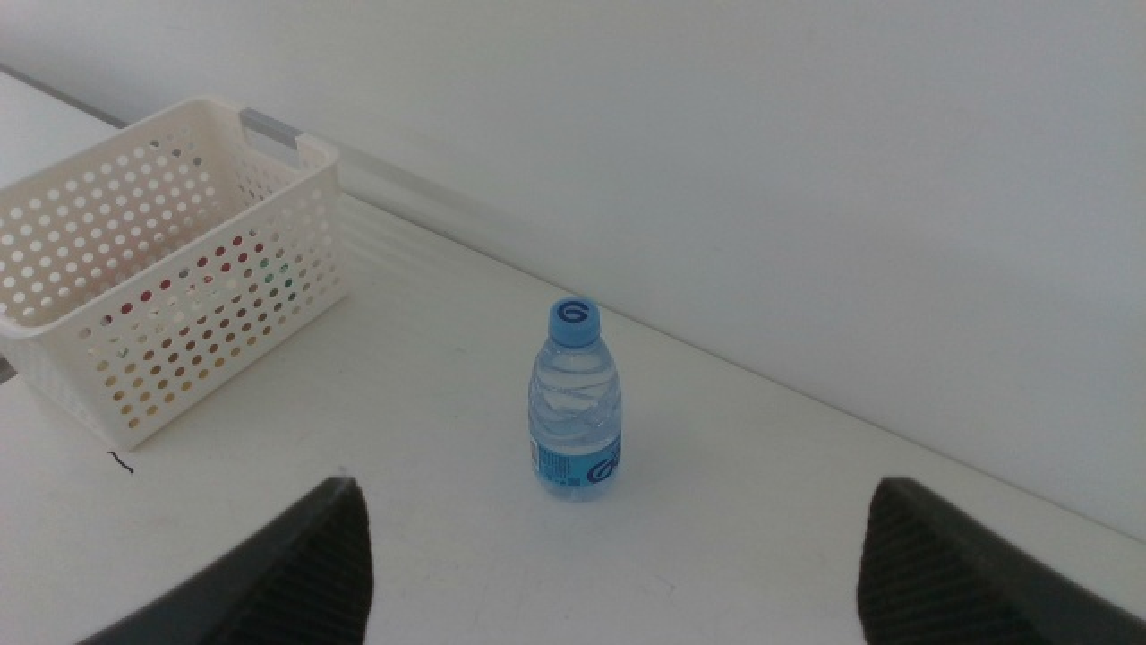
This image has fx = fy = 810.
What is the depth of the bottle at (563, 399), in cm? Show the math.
Actual size ≈ 6.0 cm
Edges: (529, 399), (620, 399)
Size in the image = 620 − 529 = 91 px
Depth = focal length × actual size ÷ size in the image = 810 × 6.0 ÷ 91 = 53.4 cm
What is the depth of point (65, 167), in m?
0.643
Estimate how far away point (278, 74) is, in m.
0.803
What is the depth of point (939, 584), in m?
0.096
